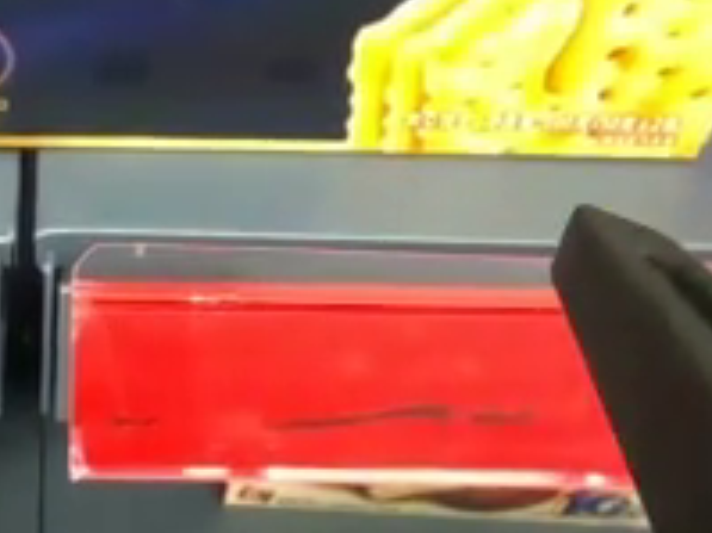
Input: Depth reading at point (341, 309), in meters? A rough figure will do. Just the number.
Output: 0.21
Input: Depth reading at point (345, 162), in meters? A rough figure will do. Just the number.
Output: 0.23
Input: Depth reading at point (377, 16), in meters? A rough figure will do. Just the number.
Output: 0.21
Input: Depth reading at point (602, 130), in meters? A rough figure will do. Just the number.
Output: 0.24
